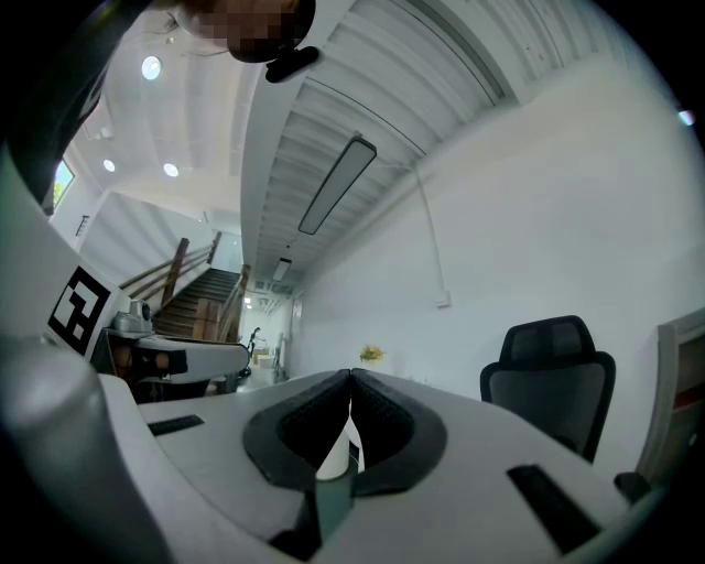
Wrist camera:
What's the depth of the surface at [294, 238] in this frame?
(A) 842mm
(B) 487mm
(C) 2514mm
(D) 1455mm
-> C
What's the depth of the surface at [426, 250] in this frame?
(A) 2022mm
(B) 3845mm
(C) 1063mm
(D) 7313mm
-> C
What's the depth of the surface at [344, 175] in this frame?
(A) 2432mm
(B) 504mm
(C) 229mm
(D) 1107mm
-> D
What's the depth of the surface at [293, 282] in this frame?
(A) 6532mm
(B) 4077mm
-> B
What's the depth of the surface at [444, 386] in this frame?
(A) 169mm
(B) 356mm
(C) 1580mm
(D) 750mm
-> D
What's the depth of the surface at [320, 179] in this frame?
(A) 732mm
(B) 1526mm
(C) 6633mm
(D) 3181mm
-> B
